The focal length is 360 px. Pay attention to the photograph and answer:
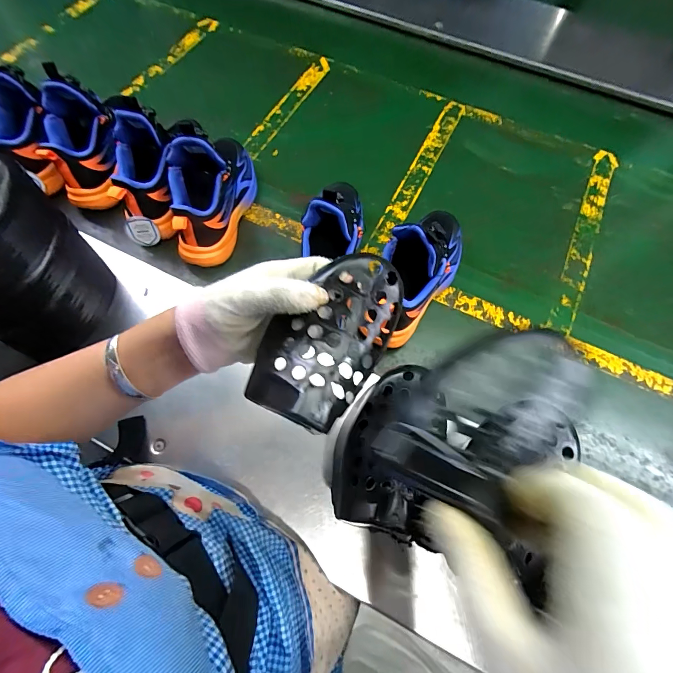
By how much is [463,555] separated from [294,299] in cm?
16.8

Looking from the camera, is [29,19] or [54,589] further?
[29,19]

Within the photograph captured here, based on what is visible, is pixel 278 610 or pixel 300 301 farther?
pixel 278 610

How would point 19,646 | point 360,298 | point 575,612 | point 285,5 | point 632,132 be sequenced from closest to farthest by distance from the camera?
point 575,612
point 19,646
point 360,298
point 632,132
point 285,5

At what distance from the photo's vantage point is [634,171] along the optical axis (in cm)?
69.2

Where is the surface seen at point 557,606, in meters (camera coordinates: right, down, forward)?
(0.069, 0.085, 0.114)

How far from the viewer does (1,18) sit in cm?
99.8

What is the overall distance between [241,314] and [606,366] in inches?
21.22

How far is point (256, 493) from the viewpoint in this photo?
418 mm

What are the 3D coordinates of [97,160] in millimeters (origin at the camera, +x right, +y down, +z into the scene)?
(-379, -277, 554)

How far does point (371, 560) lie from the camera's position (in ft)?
1.31

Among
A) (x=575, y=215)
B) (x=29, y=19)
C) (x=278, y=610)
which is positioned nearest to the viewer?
(x=278, y=610)

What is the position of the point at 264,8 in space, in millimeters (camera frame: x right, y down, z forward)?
(-194, -867, 942)

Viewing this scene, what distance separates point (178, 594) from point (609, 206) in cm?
83.0

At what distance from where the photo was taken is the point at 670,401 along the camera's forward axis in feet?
1.69

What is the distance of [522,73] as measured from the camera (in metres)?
0.84

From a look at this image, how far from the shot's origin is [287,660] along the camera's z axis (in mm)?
321

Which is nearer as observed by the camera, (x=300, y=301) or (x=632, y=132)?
(x=300, y=301)

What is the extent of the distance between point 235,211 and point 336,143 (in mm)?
246

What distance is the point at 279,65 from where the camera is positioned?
812 mm

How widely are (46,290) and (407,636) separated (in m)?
0.81

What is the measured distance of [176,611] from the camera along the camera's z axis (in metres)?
0.20

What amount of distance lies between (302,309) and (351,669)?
68.0 cm
